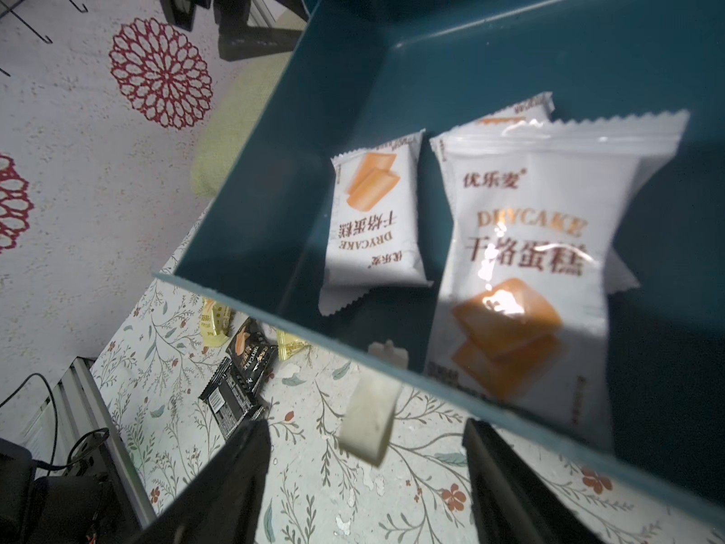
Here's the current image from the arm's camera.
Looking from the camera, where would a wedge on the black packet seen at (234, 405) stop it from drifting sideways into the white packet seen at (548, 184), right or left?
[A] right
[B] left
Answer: A
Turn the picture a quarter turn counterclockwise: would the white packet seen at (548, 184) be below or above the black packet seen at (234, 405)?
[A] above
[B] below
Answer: A
